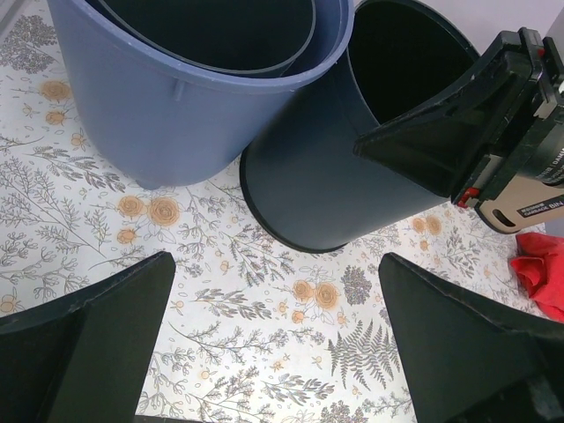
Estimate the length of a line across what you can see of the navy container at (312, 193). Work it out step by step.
Actual size ≈ 33.5 cm
Opposite edges: (289, 245), (458, 31)
Apparent size = √((458 - 289)² + (245 - 31)²) = 273 px
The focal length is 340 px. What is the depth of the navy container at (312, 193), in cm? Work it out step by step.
Depth = focal length · actual size / apparent size = 340 · 33.5 / 273 = 41.7 cm
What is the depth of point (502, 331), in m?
0.07
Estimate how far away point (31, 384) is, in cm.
6.6
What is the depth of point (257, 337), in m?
0.45
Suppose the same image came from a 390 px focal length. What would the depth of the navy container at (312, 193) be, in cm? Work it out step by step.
Depth = focal length · actual size / apparent size = 390 · 33.5 / 273 = 47.9 cm
